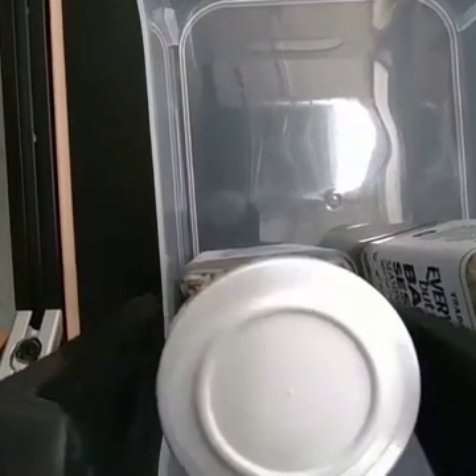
Suppose the fingertips of the gripper sit at the origin. Along the camera axes, x right, y down, z forward, where is the round lid, in centimeters?
(-1.5, -0.3, -3.6)

Give the 3D coordinates of the white-lidded jar relative to the camera origin, in centimeters, with the axis convention x right, y down, z forward.
(1.0, 2.3, 7.2)

